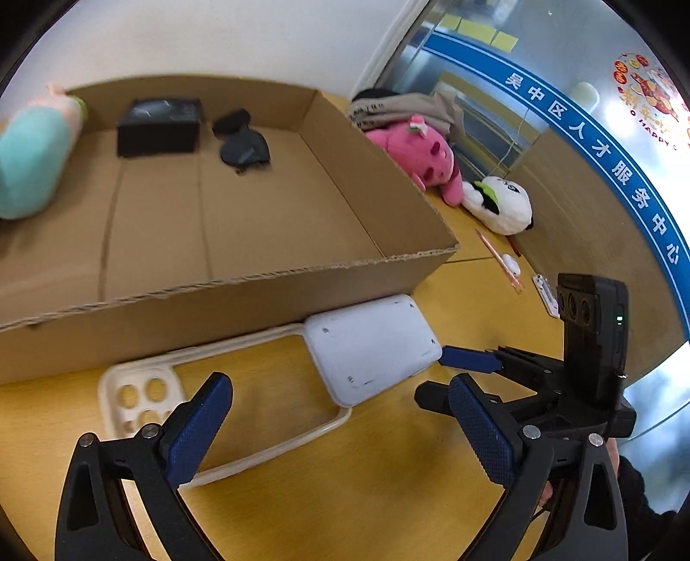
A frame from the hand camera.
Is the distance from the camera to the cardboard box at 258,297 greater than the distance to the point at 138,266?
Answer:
No
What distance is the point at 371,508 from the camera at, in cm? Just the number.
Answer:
13.0
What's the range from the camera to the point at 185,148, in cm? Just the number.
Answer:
22.9
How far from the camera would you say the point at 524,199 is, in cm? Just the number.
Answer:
45.7
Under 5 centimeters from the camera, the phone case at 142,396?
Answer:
No
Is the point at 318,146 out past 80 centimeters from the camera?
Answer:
No
